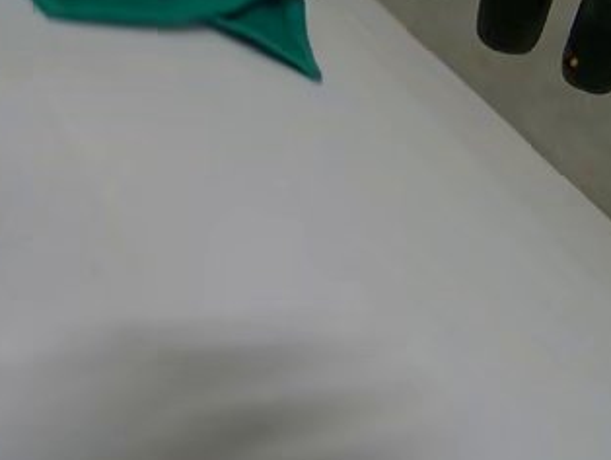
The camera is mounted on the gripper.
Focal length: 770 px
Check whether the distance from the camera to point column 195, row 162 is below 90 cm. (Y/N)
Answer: Y
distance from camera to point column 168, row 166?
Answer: It's roughly 35.2 cm from the lens.
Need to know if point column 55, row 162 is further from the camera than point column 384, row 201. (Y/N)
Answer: N
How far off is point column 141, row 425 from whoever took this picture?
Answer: I'd say 22.8 cm.
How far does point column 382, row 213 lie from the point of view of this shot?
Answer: The depth is 43.7 cm.
